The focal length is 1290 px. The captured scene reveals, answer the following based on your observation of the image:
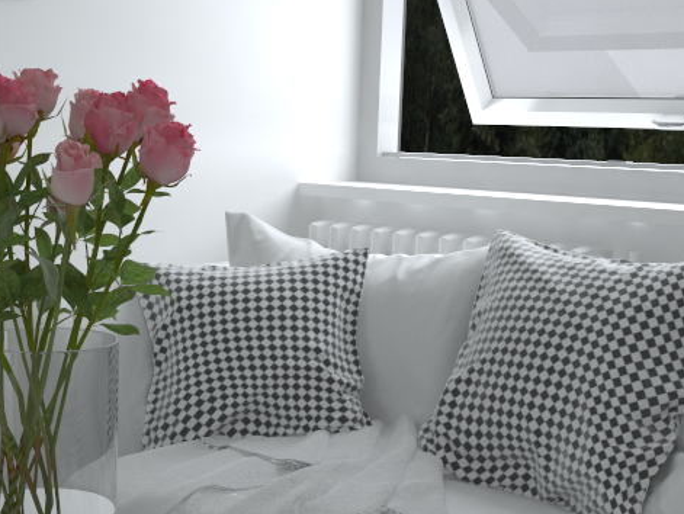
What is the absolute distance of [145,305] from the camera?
2.44m

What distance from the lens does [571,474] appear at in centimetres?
204

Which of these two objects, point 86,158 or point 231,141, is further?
point 231,141

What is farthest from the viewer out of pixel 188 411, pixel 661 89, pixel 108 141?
pixel 661 89

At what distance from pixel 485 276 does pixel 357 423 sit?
37 centimetres

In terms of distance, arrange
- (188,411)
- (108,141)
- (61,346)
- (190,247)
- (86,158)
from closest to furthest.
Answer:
(86,158) → (108,141) → (61,346) → (188,411) → (190,247)

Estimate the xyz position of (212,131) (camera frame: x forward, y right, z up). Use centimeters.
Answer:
(291, -29, 28)

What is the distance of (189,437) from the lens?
2.34 metres

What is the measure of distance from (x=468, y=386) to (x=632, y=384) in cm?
31

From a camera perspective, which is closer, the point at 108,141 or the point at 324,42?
the point at 108,141

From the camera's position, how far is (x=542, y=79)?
3.33 metres

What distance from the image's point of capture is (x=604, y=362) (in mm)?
2069

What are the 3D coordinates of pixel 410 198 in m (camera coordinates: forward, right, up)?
(2.91, 0.15, 0.13)

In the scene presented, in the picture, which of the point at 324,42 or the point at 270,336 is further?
the point at 324,42

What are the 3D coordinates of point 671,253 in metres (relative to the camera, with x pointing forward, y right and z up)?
(2.57, 0.64, 0.01)

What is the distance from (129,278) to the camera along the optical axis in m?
1.32

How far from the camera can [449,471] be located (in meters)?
2.23

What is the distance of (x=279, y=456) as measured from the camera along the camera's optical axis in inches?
86.2

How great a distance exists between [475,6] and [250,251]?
1.13 metres

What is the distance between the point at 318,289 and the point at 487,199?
53cm

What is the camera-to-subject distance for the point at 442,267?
248 cm

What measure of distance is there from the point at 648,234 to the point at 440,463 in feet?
2.32

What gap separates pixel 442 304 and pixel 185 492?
670mm
